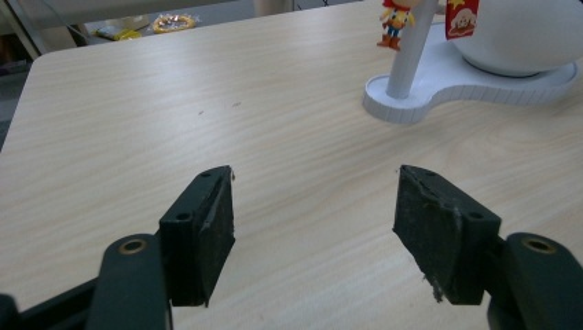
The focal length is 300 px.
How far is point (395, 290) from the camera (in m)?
0.157
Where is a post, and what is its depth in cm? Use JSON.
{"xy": [411, 52], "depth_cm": 23.8}
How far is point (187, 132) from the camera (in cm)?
24.7
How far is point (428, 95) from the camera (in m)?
0.262
